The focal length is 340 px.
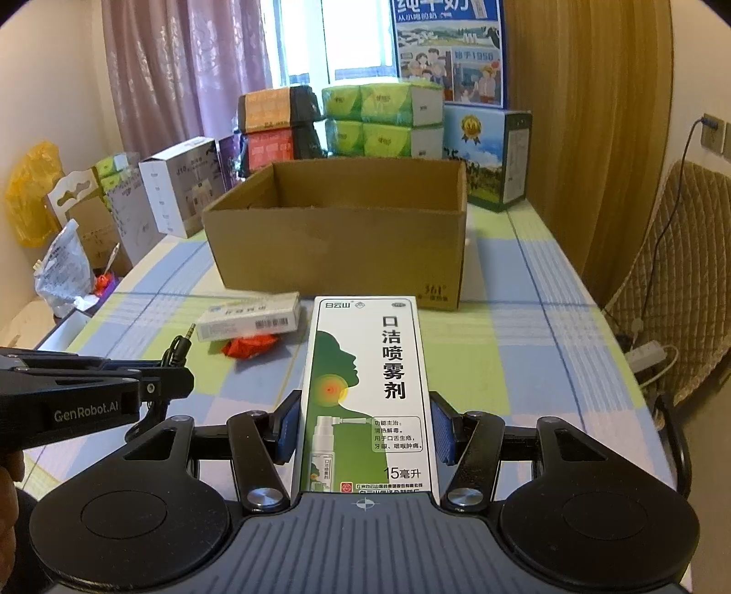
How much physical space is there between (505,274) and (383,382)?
0.390 meters

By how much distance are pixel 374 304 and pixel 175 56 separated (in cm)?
186.2

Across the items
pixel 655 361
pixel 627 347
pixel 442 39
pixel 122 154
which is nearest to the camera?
pixel 442 39

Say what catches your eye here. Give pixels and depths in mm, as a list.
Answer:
- green box (366, 389): 132 mm

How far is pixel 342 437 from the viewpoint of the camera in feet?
0.385

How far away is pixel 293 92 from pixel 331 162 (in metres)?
0.213

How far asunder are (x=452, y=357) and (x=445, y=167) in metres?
0.308

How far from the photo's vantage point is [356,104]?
0.586 meters

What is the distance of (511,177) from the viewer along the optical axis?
1.935ft

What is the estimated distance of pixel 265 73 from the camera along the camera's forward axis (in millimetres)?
1239

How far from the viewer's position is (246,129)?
1.995ft

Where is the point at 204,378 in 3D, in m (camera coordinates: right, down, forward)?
(-0.180, 0.069, 0.351)

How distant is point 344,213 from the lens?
1.171 feet

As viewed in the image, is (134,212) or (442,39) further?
(134,212)

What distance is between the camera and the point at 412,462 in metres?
0.111

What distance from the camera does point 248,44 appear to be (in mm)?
1143

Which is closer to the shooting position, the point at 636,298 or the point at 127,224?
the point at 636,298

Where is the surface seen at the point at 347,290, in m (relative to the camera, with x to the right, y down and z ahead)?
(-0.021, -0.032, 0.430)
